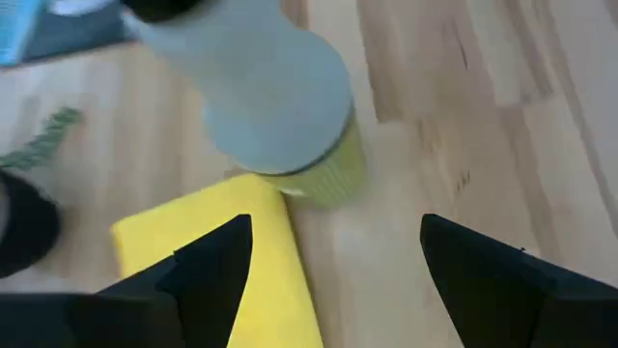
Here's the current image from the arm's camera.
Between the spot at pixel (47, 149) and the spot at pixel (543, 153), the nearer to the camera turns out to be the spot at pixel (543, 153).
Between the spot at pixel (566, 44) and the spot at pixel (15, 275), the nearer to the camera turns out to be the spot at pixel (566, 44).
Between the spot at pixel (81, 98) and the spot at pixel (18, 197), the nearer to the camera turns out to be the spot at pixel (18, 197).
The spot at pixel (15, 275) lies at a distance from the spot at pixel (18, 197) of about 7.8 cm.
